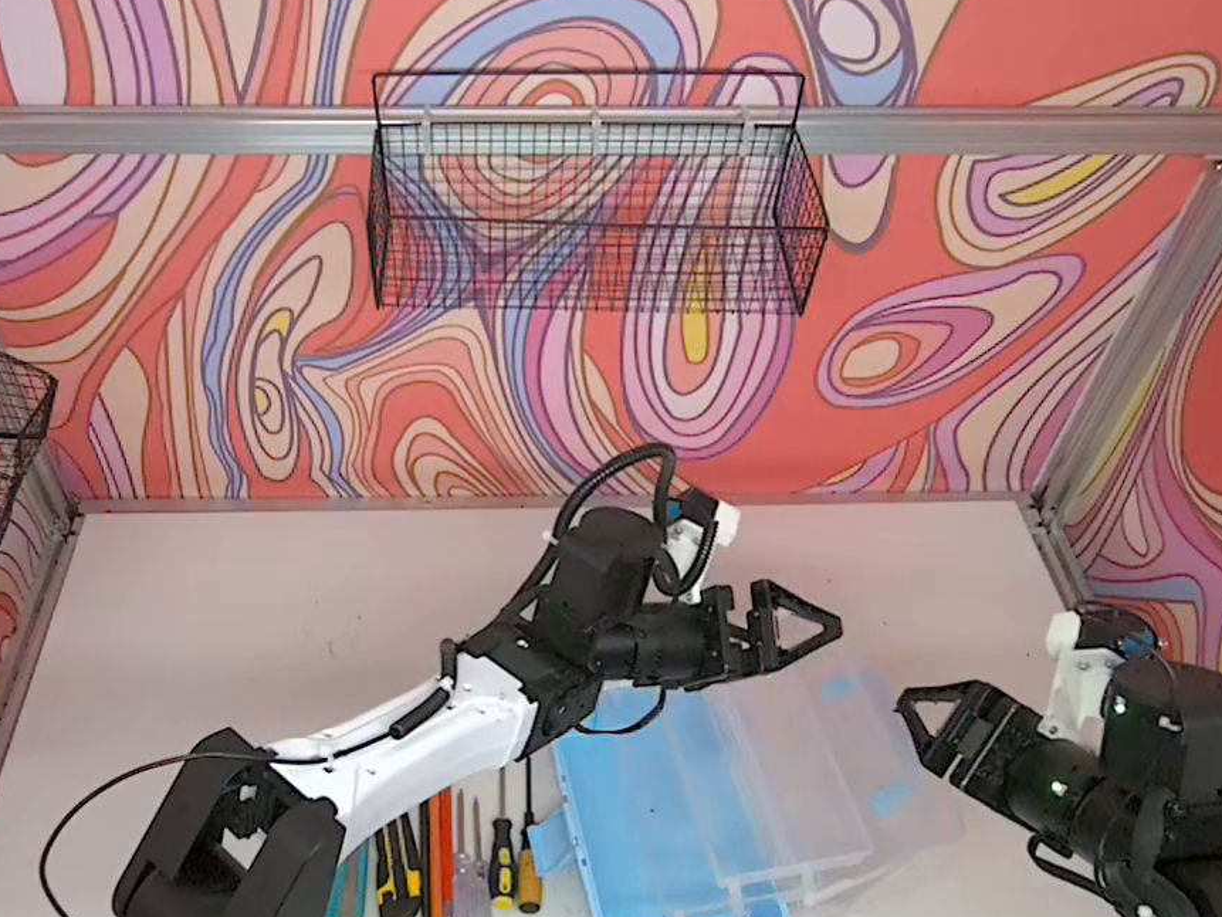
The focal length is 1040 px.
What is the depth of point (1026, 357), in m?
1.14
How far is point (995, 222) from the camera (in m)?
1.02
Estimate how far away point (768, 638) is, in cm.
72.2
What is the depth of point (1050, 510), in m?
1.28
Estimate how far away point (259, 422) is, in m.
1.20
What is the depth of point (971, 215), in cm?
102.2
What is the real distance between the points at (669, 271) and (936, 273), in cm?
26.8
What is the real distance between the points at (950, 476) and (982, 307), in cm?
24.1
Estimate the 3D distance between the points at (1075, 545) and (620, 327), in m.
0.62
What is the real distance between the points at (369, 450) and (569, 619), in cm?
59.7
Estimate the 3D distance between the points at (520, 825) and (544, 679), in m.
0.34
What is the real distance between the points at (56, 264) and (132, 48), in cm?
23.6
